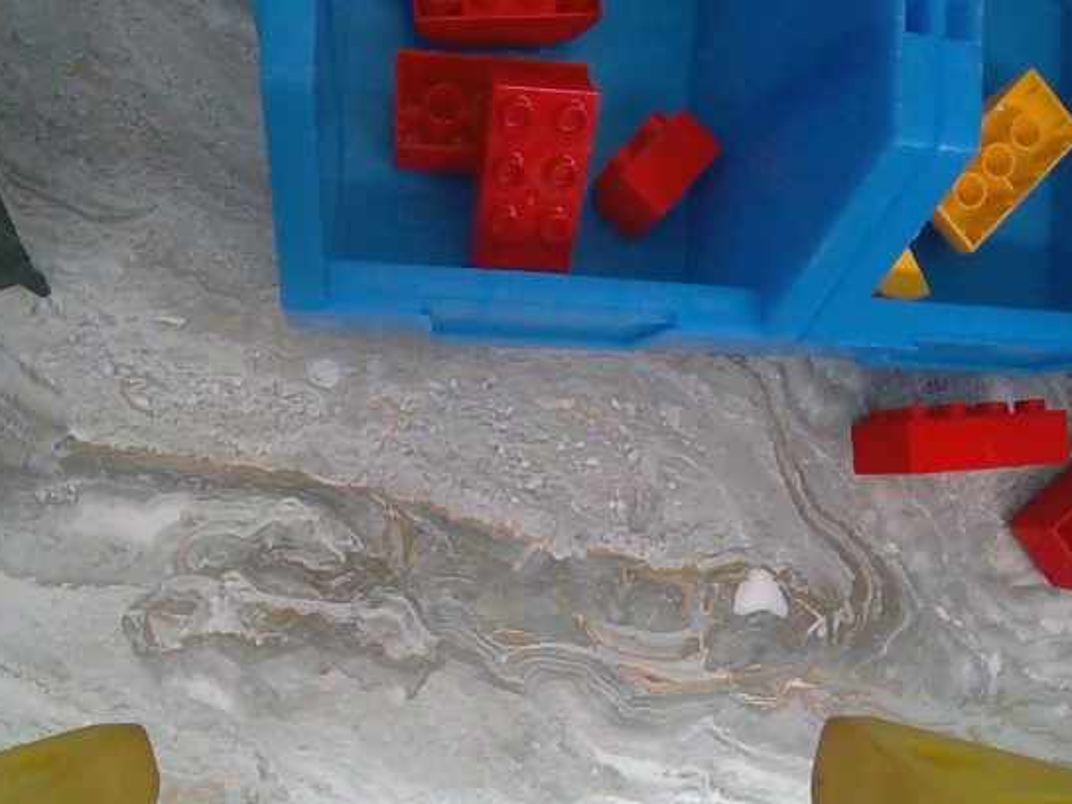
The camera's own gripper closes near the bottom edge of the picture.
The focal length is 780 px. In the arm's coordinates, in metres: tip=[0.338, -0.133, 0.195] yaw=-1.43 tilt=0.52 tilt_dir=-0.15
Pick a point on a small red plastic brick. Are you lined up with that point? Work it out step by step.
Small red plastic brick: pixel (958, 438)
Spot straight below the gripper: (397, 598)
Gap right in the image: about 0.194 m
Gap up in the image: about 0.055 m
Image right, in the arm's axes = (cos(yaw), sin(yaw)) = (cos(-1.43), sin(-1.43)) = (0.140, -0.990)
Image up, in the arm's axes = (-sin(yaw), cos(yaw)) = (0.990, 0.140)
Move = gap right * image right + gap up * image up = 0.194 * (0.140, -0.990) + 0.055 * (0.990, 0.140) = (0.082, -0.184) m
New position = tip + move = (0.338, -0.133) + (0.082, -0.184) = (0.420, -0.317) m
Distance to move = sqrt(0.082^2 + (-0.184)^2) = 0.201 m
Lined up (within 0.02 m)? 0.201 >= 0.02, so no
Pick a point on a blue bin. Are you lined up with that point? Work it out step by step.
Blue bin: pixel (844, 107)
Spot straight below the gripper: (397, 598)
Gap right in the image: about 0.108 m
Gap up in the image: about 0.132 m
Image right, in the arm's axes = (cos(yaw), sin(yaw)) = (cos(-1.43), sin(-1.43)) = (0.140, -0.990)
Image up, in the arm's axes = (-sin(yaw), cos(yaw)) = (0.990, 0.140)
Move = gap right * image right + gap up * image up = 0.108 * (0.140, -0.990) + 0.132 * (0.990, 0.140) = (0.146, -0.088) m
New position = tip + move = (0.338, -0.133) + (0.146, -0.088) = (0.484, -0.221) m
Distance to move = sqrt(0.146^2 + (-0.088)^2) = 0.170 m
Lined up (within 0.02 m)? 0.170 >= 0.02, so no
